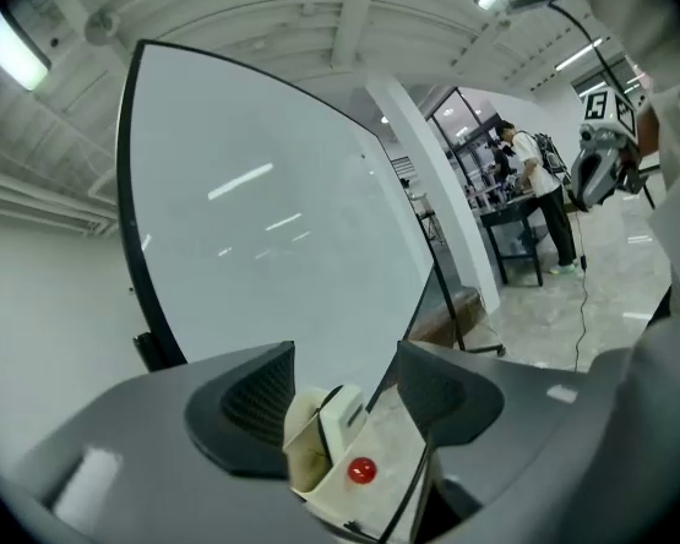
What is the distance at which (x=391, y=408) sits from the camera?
1.143 metres

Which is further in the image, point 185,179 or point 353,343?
point 353,343

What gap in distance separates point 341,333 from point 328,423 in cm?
18.8

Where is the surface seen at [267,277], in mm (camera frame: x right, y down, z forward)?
(-107, 9, 264)

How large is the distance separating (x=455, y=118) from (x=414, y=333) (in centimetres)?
761.5

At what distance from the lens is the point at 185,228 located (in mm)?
187

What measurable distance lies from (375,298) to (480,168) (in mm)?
7599

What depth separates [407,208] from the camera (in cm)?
95.7

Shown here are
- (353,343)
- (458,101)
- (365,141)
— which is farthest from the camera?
(458,101)

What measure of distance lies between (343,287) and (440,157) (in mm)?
1668

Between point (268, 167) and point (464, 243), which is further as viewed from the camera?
point (464, 243)

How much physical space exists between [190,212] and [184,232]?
29 millimetres

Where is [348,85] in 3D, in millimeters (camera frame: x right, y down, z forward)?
(77, -1908, 1355)

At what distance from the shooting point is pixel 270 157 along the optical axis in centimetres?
31.5

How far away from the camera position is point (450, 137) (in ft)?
17.479

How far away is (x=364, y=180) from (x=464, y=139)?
7495mm

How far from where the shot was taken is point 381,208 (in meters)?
0.666

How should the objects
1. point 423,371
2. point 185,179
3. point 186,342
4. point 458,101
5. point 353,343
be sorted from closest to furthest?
point 423,371 < point 186,342 < point 185,179 < point 353,343 < point 458,101

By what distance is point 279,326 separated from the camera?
261 mm

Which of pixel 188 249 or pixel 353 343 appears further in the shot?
pixel 353 343

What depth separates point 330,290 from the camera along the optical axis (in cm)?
35.6

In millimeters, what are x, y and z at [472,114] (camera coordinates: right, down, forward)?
(4403, -5131, 4019)

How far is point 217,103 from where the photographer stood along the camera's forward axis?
0.233 m
